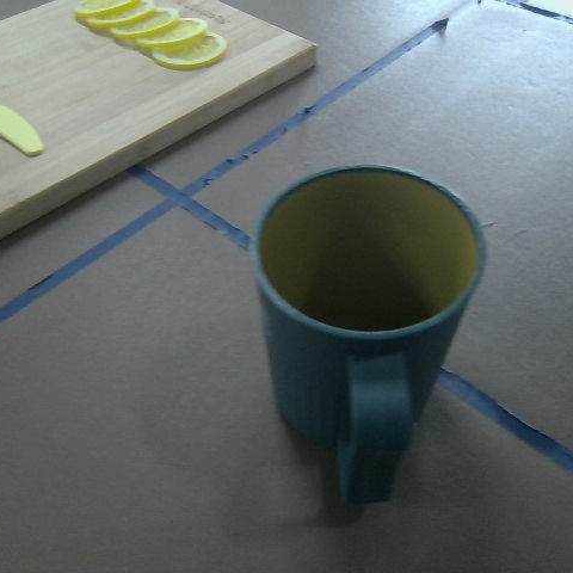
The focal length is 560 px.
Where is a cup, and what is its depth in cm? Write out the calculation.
Location: (369, 251)
Edges: (296, 428), (402, 170)
Size in the image = √((402 - 296)² + (428 - 170)²) = 279 px
Physical size ≈ 11.8 cm
Depth = focal length × physical size / size in the image = 560 × 11.8 / 279 = 23.7 cm
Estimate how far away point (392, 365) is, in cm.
17.5
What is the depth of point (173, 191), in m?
0.358
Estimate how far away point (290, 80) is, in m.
0.443
